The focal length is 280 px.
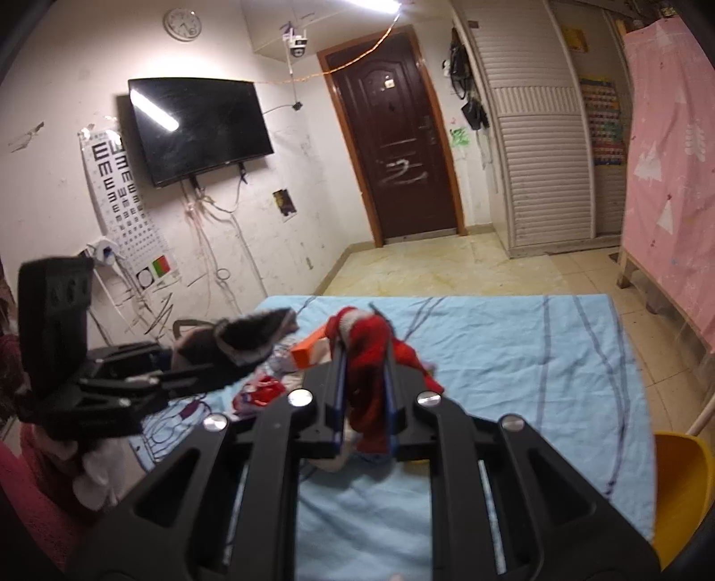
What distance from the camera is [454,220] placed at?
2491 mm

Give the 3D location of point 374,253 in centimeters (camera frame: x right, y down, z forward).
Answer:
(12.0, -27.6, 268.8)

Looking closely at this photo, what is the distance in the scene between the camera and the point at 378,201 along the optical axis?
260.4cm

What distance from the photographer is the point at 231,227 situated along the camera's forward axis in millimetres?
1357

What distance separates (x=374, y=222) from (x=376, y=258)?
0.370 m

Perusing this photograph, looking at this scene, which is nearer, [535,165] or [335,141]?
[535,165]

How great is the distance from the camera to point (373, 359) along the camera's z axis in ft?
0.344

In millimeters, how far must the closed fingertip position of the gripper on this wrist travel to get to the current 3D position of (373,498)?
133

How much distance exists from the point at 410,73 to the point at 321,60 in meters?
0.828

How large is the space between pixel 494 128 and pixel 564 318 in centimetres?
171.0

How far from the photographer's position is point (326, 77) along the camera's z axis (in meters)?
2.028

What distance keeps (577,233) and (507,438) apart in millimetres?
2264

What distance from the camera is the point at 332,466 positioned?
7.32 inches

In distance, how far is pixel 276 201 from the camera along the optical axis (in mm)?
1780

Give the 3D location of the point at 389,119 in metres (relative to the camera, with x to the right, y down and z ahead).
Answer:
(0.250, -1.472, 2.193)

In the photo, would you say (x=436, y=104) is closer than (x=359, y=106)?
Yes

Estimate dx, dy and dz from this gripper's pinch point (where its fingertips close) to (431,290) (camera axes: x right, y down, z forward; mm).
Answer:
(472, 20, 1700)

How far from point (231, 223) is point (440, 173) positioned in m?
1.836

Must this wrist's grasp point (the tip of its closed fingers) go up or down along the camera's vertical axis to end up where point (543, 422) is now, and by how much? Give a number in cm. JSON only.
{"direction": "down", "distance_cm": 8.1}

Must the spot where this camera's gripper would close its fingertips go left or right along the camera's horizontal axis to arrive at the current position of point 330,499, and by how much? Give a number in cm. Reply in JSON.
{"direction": "left", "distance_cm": 2.6}

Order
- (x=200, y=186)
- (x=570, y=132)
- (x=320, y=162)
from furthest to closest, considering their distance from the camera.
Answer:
(x=320, y=162), (x=570, y=132), (x=200, y=186)

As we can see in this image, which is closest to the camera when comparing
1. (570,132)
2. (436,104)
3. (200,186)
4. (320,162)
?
(200,186)

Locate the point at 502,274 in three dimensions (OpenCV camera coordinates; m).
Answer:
(0.970, -0.050, 1.730)

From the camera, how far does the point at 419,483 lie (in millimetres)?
165

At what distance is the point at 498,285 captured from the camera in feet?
5.376

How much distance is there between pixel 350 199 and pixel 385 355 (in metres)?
2.659

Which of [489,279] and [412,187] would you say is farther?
[412,187]
